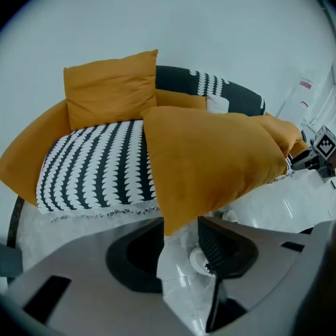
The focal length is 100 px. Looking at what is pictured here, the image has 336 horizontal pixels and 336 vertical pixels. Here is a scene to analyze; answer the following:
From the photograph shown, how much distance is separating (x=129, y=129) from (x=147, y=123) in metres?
0.166

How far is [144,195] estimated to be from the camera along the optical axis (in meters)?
0.255

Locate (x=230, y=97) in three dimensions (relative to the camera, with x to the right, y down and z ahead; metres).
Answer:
(0.457, -0.531, 0.566)

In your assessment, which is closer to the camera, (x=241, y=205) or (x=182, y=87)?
(x=182, y=87)

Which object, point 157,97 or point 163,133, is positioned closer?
point 163,133

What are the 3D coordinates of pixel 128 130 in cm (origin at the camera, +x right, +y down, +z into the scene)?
(-17.5, -16.4, 40.8)

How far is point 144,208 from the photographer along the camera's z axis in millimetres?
277

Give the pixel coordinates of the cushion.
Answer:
[206, 164]

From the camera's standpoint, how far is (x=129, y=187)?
25.7 centimetres

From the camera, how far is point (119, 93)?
370 mm

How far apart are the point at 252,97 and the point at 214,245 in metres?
1.079

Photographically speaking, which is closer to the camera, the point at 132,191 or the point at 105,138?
the point at 132,191

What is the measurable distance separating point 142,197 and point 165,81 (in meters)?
0.637

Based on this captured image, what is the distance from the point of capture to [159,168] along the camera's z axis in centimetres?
21.0

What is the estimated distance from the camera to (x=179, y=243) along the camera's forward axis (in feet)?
1.510

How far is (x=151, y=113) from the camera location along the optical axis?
1.022 ft

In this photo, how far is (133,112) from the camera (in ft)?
1.450

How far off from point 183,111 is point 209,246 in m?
0.331
